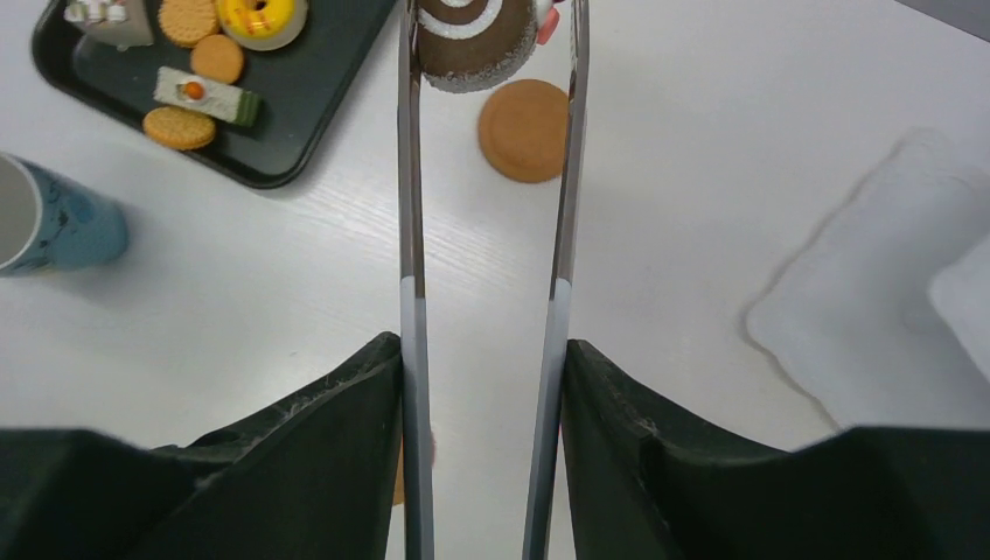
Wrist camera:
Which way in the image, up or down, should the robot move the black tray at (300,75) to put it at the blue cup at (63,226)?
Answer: Down.
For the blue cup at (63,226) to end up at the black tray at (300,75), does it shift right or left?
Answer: Right.
